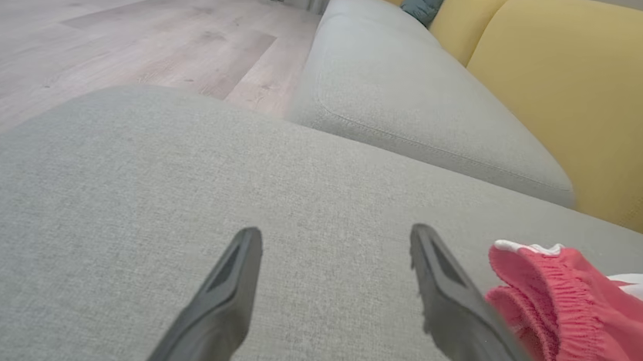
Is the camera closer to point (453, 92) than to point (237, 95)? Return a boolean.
true
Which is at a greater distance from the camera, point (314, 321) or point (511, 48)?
Point (511, 48) is deeper.
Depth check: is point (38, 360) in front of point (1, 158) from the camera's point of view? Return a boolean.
true
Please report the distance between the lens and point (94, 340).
17.6 cm or so.
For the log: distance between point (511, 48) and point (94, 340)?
I'd say 140.7 cm.
